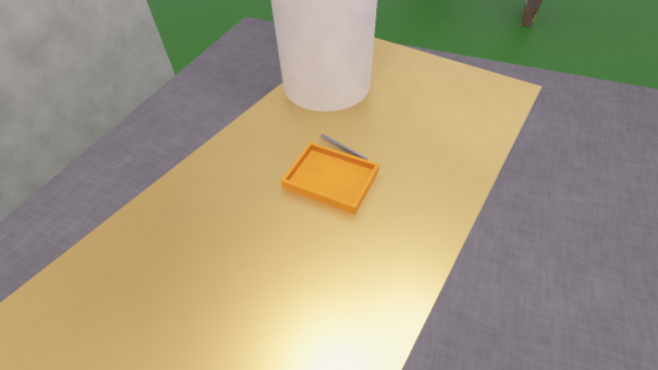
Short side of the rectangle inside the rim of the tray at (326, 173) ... 5.6 centimetres
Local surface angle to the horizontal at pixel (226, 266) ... 0 degrees
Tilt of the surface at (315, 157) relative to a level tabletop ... 1 degree
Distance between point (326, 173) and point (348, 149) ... 4.1 centimetres
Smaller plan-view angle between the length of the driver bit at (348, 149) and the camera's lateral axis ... 40 degrees
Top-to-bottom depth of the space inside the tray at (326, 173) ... 0.8 centimetres
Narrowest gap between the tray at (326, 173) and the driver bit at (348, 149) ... 0.6 centimetres
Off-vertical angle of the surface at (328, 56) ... 1 degree
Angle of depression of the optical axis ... 49 degrees
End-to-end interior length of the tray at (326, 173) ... 7.5 centimetres
